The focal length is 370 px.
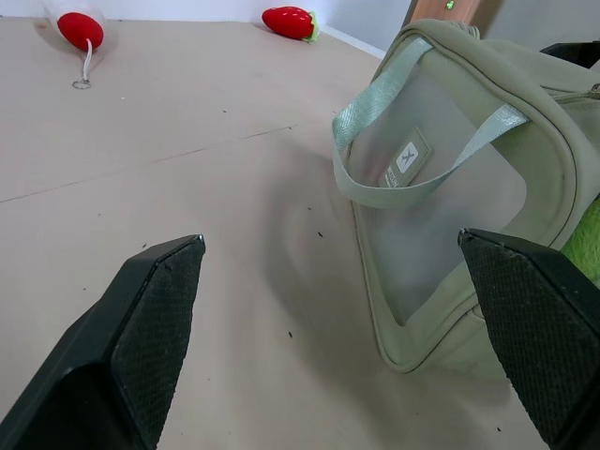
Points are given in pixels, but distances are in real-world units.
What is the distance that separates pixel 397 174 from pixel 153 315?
0.687 ft

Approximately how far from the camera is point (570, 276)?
0.07m

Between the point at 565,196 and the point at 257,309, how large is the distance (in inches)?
6.53

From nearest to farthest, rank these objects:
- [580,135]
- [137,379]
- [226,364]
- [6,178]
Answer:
[137,379], [580,135], [226,364], [6,178]

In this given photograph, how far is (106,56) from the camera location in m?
0.46

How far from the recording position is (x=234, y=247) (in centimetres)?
26.1

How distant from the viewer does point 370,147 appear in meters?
0.30

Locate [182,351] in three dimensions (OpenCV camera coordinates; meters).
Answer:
(-0.027, 0.029, 0.084)

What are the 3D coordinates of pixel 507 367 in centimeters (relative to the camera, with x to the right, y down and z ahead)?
(4.4, 3.1, 7.9)

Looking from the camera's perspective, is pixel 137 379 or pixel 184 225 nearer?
pixel 137 379

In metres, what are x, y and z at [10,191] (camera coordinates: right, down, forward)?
(-0.201, -0.023, 0.250)

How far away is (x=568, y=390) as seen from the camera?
0.06 metres

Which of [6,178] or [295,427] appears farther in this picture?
[6,178]

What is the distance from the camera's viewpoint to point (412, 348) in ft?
0.67

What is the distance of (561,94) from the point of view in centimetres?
18.6

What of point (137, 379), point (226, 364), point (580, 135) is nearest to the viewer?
point (137, 379)

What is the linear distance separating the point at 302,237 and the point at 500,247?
0.674 feet

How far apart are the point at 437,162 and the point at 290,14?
2.107ft

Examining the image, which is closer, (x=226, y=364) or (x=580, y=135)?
(x=580, y=135)

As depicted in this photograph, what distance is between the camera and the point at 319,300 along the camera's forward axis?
24.1cm

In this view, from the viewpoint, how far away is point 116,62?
45.4 cm

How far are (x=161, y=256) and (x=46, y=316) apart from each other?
154 millimetres

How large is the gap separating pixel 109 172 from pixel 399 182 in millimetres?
223
